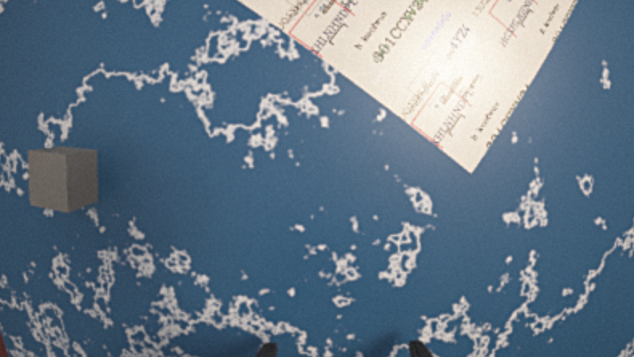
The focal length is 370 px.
Query: The block closer than 300 mm to the fingertips?
A) Yes B) No
Result: A
Query: Report fingertip-to-spot at pixel (100, 142) range.
A) 284 mm B) 157 mm
Result: B
